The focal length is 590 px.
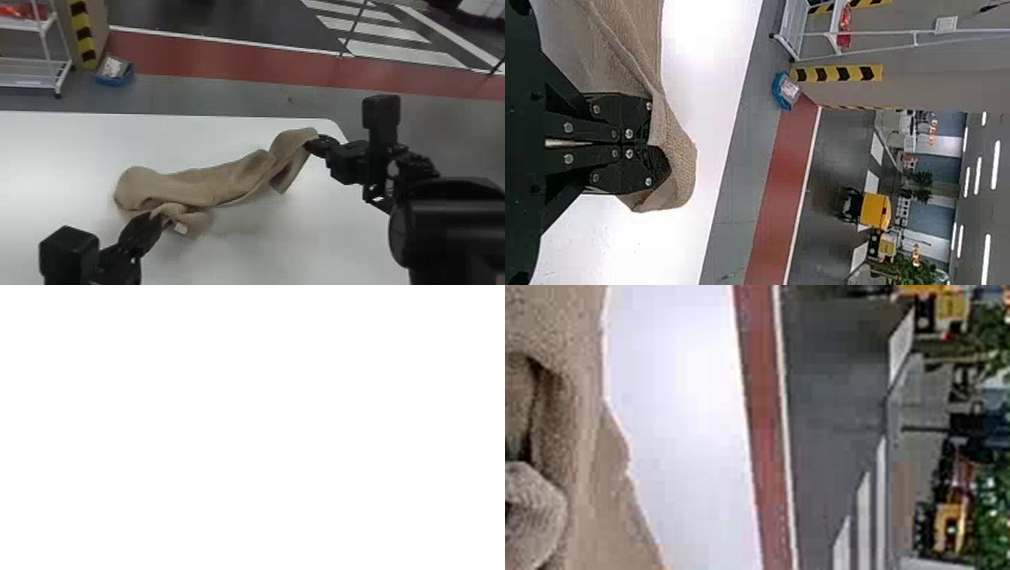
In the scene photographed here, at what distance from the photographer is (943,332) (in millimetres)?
8556

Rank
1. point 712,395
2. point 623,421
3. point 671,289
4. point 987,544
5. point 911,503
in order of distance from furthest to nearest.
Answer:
point 987,544 > point 911,503 > point 712,395 > point 671,289 > point 623,421

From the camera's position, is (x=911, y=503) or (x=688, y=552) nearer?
(x=688, y=552)

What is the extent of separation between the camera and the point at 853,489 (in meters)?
5.17

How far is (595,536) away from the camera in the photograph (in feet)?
1.22

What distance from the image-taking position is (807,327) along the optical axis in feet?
12.14

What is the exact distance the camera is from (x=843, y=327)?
4539 millimetres

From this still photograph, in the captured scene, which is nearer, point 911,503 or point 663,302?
point 663,302

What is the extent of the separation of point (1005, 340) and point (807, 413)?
594.2 centimetres

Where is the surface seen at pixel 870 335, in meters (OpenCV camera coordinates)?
(1.014, -0.831, 5.579)

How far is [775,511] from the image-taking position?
128.88 inches

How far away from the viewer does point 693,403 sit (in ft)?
1.68

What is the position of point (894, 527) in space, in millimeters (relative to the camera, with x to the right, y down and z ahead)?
(1668, 1246, 7301)

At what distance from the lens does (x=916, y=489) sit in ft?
28.95

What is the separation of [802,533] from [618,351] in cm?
351.6

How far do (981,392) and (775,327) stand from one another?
8358mm

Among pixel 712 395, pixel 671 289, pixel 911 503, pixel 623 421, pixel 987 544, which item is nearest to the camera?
pixel 623 421

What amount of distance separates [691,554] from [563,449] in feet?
0.76

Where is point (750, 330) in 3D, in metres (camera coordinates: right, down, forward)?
(-0.039, -0.455, 2.830)

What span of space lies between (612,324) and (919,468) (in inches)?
345.54

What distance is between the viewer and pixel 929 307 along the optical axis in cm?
845.5

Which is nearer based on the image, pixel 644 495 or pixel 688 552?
pixel 644 495

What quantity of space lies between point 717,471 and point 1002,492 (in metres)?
12.02
